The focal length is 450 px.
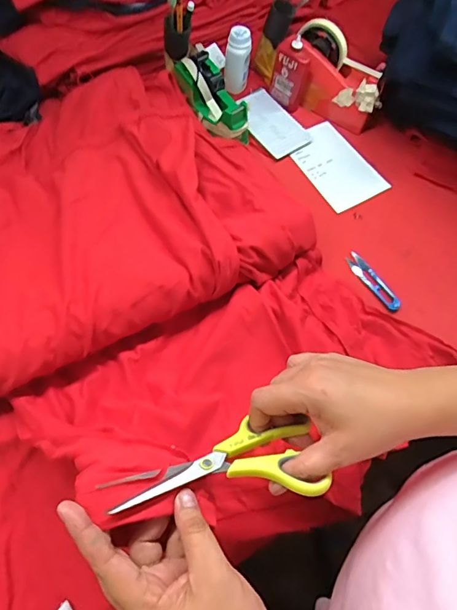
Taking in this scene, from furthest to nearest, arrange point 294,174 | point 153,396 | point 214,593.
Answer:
point 294,174
point 153,396
point 214,593

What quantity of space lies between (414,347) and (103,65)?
24.74 inches

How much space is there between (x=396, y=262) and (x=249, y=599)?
0.510 m

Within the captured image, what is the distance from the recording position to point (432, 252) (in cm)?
68.5

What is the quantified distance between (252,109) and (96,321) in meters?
0.463

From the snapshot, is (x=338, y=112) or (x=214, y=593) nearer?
(x=214, y=593)

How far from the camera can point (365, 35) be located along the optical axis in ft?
3.034

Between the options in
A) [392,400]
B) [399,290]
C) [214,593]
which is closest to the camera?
[214,593]

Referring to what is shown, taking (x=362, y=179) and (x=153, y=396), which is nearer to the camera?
(x=153, y=396)

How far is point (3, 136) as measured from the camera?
0.654 meters

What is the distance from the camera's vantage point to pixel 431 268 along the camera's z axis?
2.220ft

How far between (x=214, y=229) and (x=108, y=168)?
173 millimetres

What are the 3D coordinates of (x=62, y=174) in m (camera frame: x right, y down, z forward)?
(-0.218, -0.172, 0.593)

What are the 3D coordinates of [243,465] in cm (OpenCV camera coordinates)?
(1.2, 12.7, 35.6)

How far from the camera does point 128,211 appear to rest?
563mm

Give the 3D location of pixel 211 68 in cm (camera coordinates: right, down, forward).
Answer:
(-2.6, -36.2, 69.0)

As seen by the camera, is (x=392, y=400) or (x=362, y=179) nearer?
(x=392, y=400)

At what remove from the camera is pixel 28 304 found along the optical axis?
489mm

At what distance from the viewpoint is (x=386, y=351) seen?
59.6cm

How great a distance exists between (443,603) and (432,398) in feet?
0.460

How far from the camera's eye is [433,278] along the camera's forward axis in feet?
2.198

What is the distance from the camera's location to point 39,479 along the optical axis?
49.5 centimetres

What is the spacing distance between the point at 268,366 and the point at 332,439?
8.14 inches
